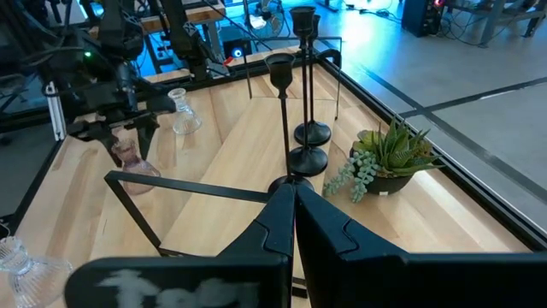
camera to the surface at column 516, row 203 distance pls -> 138.7 cm
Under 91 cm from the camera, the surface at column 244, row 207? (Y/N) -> Y
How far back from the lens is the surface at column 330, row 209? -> 8.2 cm
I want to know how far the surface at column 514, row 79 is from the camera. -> 227.4 cm
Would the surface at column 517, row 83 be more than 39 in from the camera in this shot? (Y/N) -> Y
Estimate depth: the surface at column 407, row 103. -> 218.3 cm
